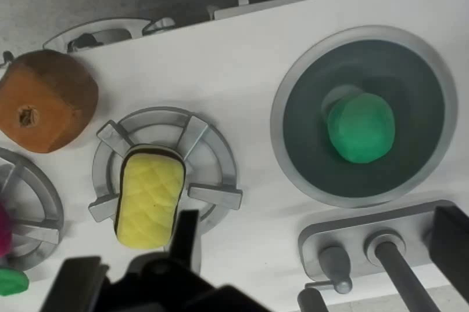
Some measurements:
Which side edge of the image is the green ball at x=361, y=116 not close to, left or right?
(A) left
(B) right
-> (A)
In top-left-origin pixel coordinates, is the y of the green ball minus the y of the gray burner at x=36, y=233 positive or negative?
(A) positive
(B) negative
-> (B)
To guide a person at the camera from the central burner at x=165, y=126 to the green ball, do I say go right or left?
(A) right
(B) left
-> (A)
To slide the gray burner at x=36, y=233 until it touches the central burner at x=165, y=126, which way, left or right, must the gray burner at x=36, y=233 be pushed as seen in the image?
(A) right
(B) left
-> (A)
